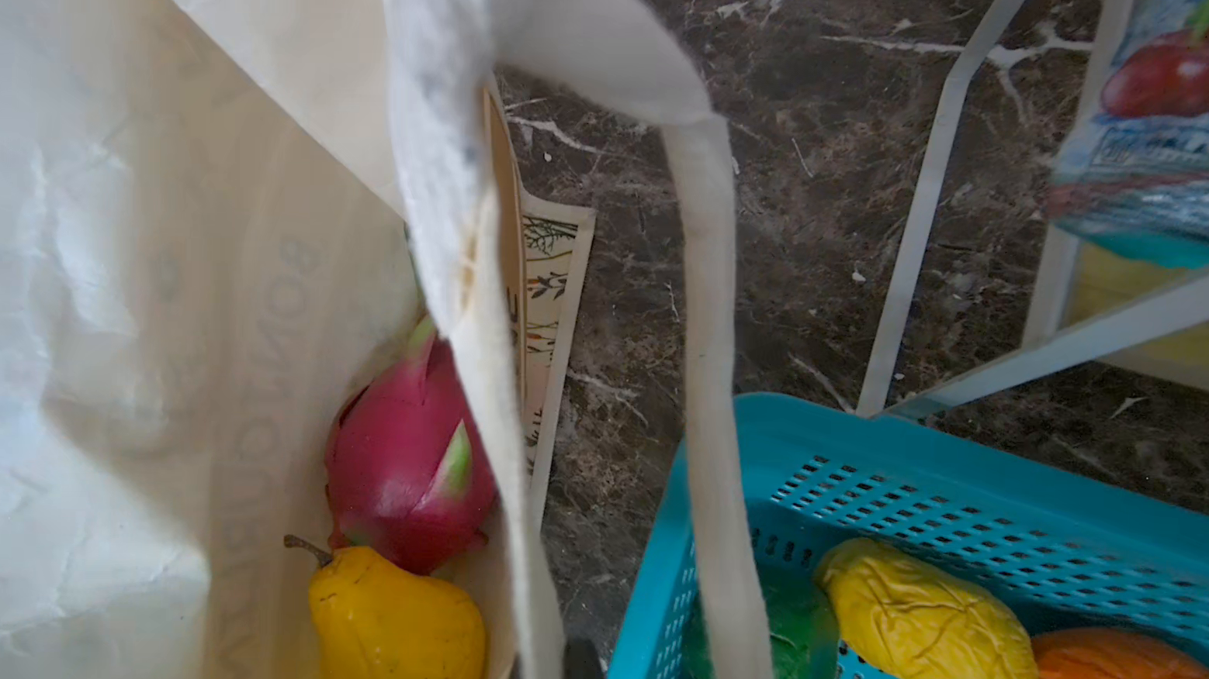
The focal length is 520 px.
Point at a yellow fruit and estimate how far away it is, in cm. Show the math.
Position in the image: (927, 625)
Opposite edges: (901, 678), (952, 577)
Apparent size = √((952 − 901)² + (678 − 577)²) = 113 px
Physical size ≈ 4.5 cm
Depth = focal length × physical size / apparent size = 520 × 4.5 / 113 = 20.7 cm
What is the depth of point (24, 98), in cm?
11.8
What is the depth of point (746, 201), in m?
0.321
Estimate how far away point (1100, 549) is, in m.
0.177
